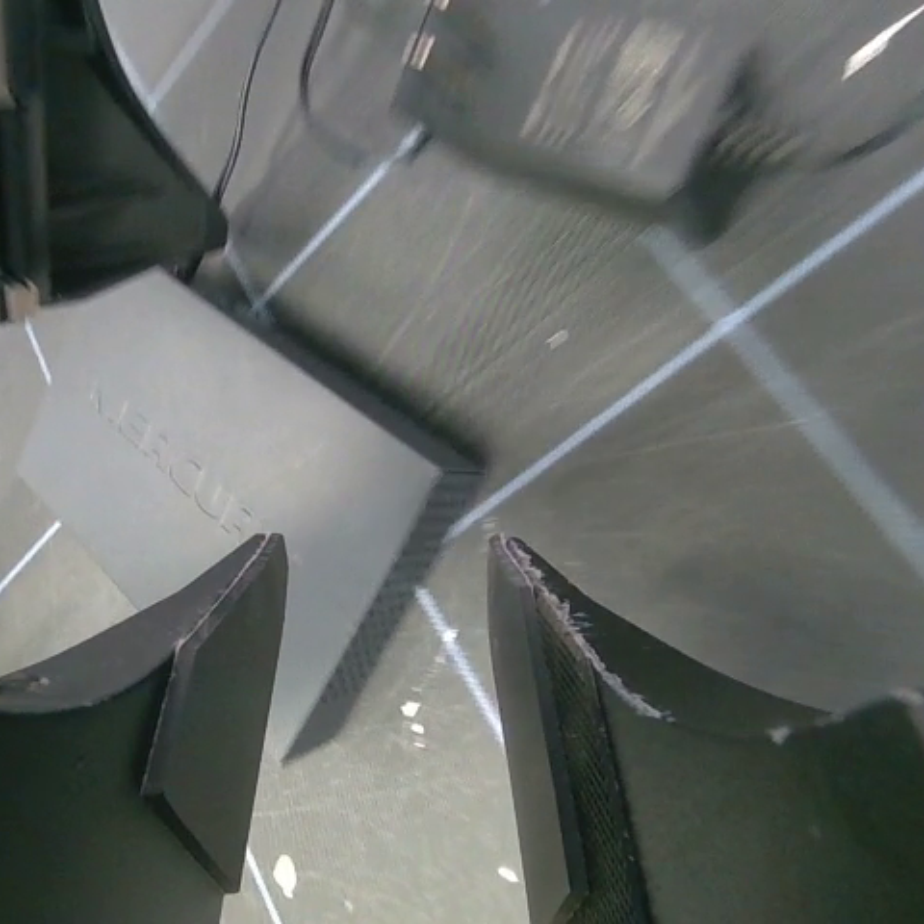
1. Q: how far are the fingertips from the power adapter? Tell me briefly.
Straight-line range from the fingertips to the power adapter: 10.0cm.
